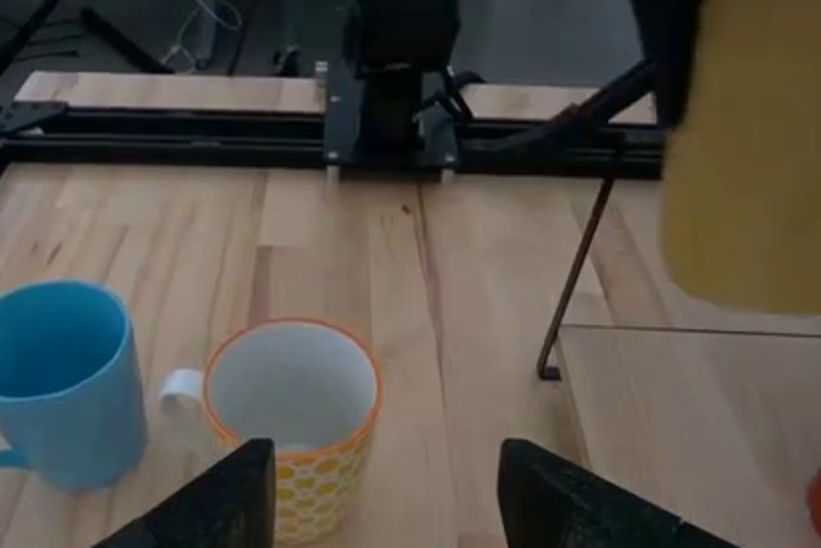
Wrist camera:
the orange-patterned mug near x=292, y=428 ahead of fingertips along the gripper's pointing direction = 213 mm
gripper lateral delta to the orange-patterned mug near x=292, y=428 = 36 mm left
